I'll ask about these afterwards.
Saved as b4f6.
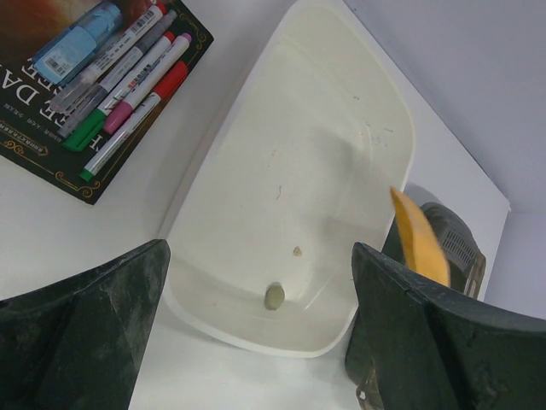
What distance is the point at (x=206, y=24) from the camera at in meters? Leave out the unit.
0.350
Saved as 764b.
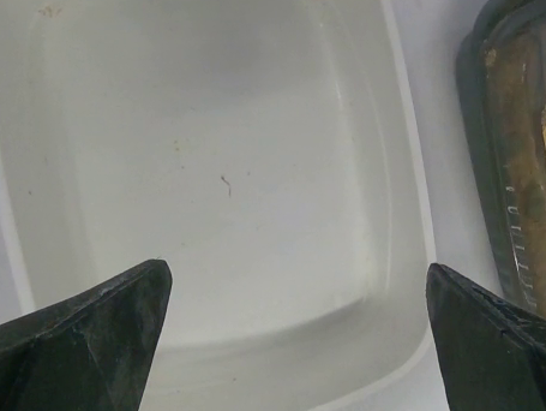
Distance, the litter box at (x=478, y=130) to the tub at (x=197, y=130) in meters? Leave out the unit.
0.246
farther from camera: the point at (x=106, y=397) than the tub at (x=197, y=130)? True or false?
false
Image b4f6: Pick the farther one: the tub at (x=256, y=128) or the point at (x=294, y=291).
point at (x=294, y=291)
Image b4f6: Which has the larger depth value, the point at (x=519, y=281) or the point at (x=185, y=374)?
point at (x=519, y=281)
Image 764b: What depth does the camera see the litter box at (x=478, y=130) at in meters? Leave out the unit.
0.410
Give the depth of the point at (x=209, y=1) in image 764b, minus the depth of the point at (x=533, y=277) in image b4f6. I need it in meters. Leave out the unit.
-0.488
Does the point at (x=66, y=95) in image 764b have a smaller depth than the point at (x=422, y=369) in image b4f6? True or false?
false
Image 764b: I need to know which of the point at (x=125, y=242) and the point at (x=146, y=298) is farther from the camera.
point at (x=125, y=242)
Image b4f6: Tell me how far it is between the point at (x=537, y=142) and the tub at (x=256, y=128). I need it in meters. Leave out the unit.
0.581
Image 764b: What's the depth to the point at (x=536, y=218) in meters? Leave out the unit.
0.356
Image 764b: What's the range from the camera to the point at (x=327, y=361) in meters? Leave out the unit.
0.374
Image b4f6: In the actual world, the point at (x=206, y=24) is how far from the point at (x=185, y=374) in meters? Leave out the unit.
0.387
